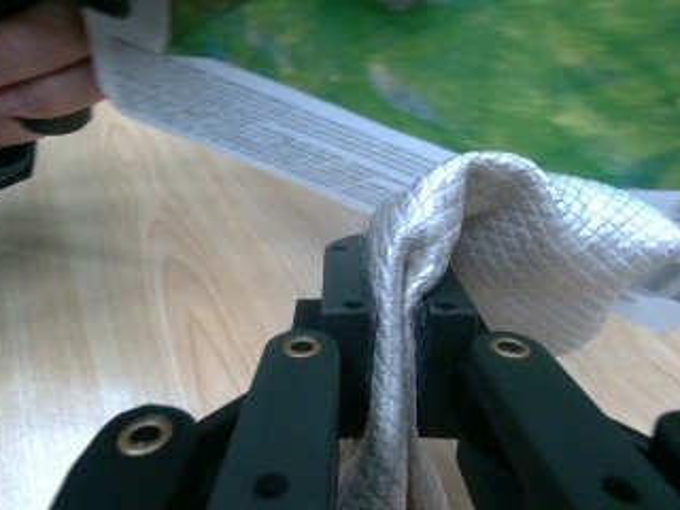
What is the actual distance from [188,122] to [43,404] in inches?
5.64

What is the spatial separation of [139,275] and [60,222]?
0.208ft

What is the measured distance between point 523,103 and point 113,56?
0.349 ft

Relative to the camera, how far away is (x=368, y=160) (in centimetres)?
12.3

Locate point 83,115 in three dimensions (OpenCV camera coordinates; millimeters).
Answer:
(-86, -47, 153)

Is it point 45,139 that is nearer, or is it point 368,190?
point 368,190

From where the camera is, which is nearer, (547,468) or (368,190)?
(547,468)

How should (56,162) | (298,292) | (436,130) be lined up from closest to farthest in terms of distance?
(436,130)
(298,292)
(56,162)

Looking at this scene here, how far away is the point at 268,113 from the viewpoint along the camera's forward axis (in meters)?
0.123

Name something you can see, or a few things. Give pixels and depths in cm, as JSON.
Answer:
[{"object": "white quilted cloth", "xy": [508, 249], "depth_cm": 9.3}]

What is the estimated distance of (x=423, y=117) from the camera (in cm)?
10.9

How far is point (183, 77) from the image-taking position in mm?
123

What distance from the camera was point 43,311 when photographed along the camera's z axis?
0.720ft

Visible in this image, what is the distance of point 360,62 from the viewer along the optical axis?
0.106 meters

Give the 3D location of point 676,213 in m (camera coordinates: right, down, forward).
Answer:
(0.070, -0.009, 0.096)

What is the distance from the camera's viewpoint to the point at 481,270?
99mm

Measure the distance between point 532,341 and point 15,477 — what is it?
0.200 m

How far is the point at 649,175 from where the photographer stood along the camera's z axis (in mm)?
95
